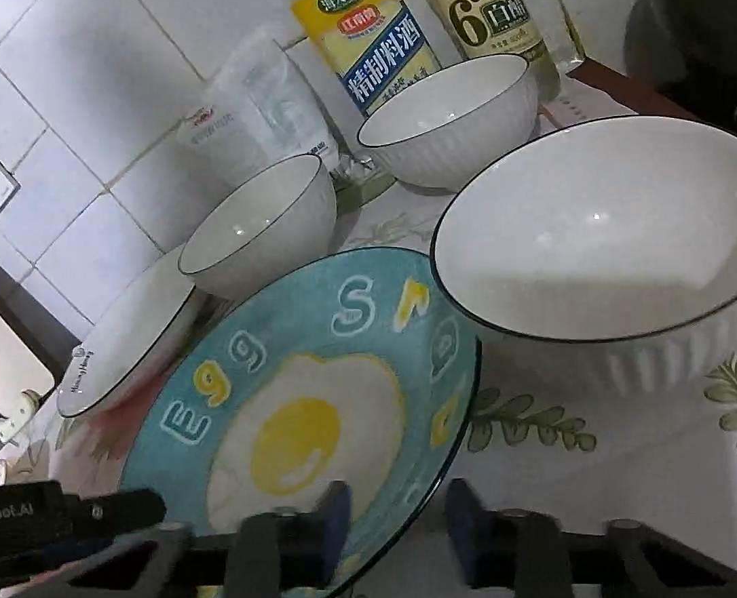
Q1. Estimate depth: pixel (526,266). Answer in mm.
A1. about 190 mm

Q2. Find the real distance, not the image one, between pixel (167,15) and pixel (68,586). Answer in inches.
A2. about 17.5 in

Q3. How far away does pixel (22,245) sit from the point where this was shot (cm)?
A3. about 48.9 cm

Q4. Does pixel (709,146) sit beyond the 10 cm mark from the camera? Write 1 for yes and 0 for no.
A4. 1

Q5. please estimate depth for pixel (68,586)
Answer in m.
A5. about 0.058 m

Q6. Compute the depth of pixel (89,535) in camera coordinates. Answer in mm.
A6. about 159 mm

